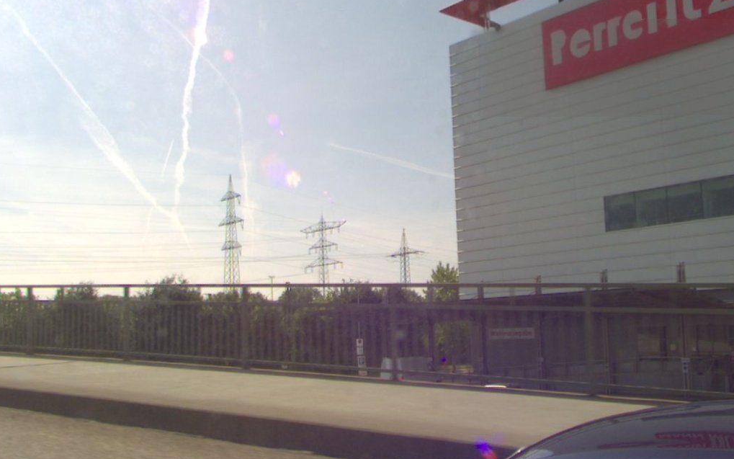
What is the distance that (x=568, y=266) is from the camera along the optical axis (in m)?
51.4

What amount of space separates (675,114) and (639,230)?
7.58 m

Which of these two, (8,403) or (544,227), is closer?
(8,403)

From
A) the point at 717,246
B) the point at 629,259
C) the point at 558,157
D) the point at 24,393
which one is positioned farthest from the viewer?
the point at 558,157

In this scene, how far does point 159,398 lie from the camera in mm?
7237

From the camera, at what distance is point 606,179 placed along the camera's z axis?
4977 cm

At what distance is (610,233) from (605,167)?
452cm

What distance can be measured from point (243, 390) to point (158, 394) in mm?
913

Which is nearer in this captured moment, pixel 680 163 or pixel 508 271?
pixel 680 163

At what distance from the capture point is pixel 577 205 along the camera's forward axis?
51.3m

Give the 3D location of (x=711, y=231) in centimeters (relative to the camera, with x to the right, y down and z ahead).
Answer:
(2176, 15, 4434)

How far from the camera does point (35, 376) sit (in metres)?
9.14

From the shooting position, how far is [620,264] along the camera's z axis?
159ft

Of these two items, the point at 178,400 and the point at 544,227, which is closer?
the point at 178,400

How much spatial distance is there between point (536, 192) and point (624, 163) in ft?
23.6

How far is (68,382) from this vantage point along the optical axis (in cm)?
843

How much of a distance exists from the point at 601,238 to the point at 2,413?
153ft

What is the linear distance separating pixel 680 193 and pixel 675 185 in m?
1.00

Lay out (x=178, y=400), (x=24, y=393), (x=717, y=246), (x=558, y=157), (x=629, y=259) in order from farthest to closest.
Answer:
1. (x=558, y=157)
2. (x=629, y=259)
3. (x=717, y=246)
4. (x=24, y=393)
5. (x=178, y=400)

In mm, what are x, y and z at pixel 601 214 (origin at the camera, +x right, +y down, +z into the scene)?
(16586, -973, 49852)

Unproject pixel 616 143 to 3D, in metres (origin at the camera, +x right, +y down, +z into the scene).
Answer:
(17.43, -5.74, 49.52)

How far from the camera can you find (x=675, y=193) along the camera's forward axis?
47.1m

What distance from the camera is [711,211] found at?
44888mm
